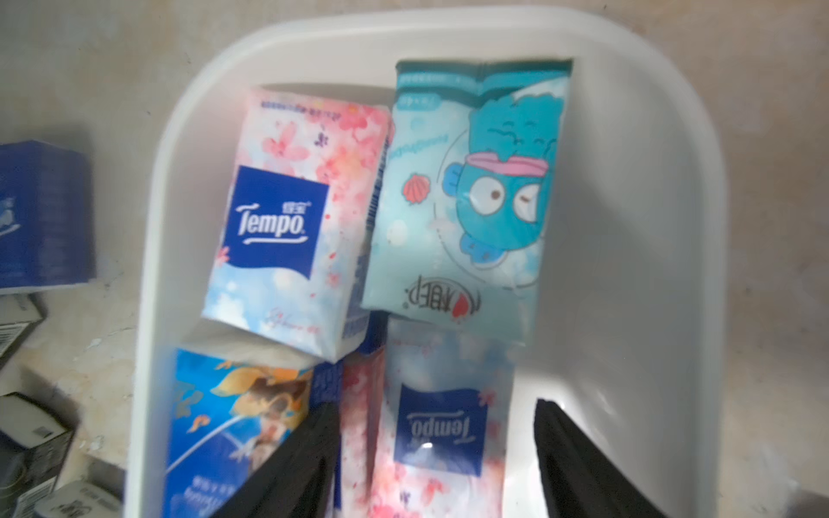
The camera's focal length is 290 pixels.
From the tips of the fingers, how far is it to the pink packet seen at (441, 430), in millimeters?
16

